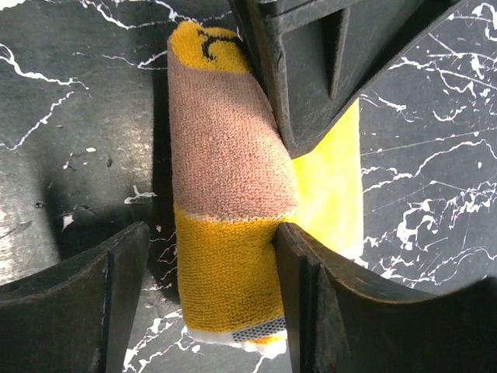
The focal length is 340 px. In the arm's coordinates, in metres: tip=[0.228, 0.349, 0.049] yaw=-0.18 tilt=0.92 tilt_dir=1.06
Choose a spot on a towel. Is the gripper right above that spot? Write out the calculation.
Towel: at (245, 189)
Going straight down, the gripper lands at: (211, 228)
Offset right in the picture: about 0.008 m
Offset up in the picture: about 0.017 m
Picture right, in the arm's axes = (cos(yaw), sin(yaw)) = (cos(-0.18), sin(-0.18)) = (0.984, -0.179)
Picture up, in the arm's axes = (-sin(yaw), cos(yaw)) = (0.179, 0.984)
Move = offset right * picture right + offset up * picture up = 0.008 * (0.984, -0.179) + 0.017 * (0.179, 0.984) = (0.011, 0.015) m
New position = tip + move = (0.228, 0.349) + (0.011, 0.015) = (0.239, 0.364) m
Length of the move = sqrt(0.011^2 + 0.015^2) = 0.019 m
Lined up (within 0.02 m)? 0.019 < 0.02, so yes
